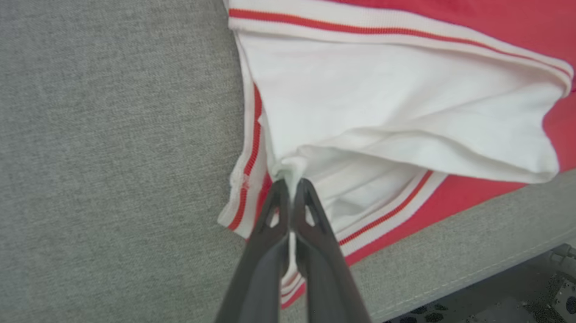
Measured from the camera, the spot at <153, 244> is 13.5 centimeters away.
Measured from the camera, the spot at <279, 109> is 13.2 centimeters away.
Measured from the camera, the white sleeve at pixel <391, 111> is 14.6 centimeters away.
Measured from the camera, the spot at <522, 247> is 18.8 centimeters away.
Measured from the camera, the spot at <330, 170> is 13.7 centimeters away.
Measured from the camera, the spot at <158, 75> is 13.7 centimeters away.
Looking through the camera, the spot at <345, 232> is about 15.0 centimeters away.
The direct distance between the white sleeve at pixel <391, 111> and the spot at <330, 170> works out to 4.3 centimeters.
